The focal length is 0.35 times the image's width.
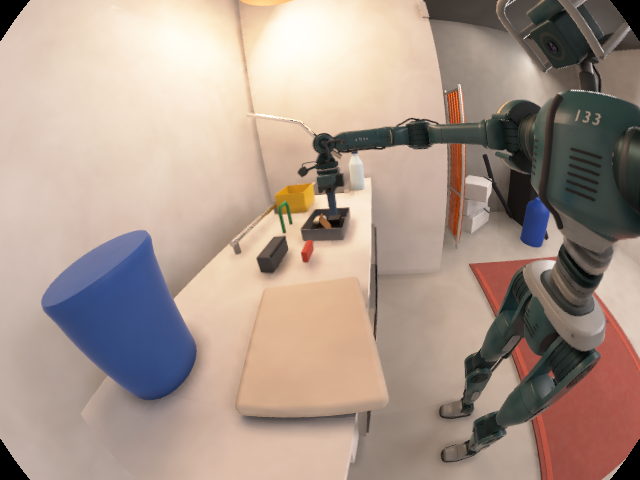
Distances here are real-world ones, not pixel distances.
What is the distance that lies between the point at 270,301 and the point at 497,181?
372.8cm

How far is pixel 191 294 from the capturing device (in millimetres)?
633

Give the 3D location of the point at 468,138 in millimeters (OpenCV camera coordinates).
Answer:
(387, -264, 461)

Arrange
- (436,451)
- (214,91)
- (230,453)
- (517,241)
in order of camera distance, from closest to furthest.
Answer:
(230,453)
(436,451)
(214,91)
(517,241)

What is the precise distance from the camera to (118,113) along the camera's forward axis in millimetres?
552

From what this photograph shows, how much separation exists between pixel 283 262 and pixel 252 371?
426mm

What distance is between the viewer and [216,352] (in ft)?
1.389

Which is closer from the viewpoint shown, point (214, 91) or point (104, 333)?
point (104, 333)

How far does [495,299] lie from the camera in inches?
55.89

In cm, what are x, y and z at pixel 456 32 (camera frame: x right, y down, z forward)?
(191.0, -290.3, 179.2)

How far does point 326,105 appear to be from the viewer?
1486 millimetres

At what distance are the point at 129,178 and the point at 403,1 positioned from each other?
208.9 cm

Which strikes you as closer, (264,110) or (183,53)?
(183,53)

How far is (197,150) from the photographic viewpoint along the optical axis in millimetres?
1064

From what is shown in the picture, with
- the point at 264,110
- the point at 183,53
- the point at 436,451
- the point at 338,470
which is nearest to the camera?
the point at 338,470

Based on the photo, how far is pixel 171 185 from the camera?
905 mm

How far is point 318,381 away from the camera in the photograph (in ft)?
1.031

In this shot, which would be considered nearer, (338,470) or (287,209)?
(338,470)

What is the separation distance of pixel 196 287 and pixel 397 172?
1537 mm

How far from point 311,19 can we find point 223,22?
674 mm

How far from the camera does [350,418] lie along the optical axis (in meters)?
0.274

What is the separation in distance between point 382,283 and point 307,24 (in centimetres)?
227.3

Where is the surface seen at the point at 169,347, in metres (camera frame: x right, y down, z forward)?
(-0.283, 0.202, 0.328)
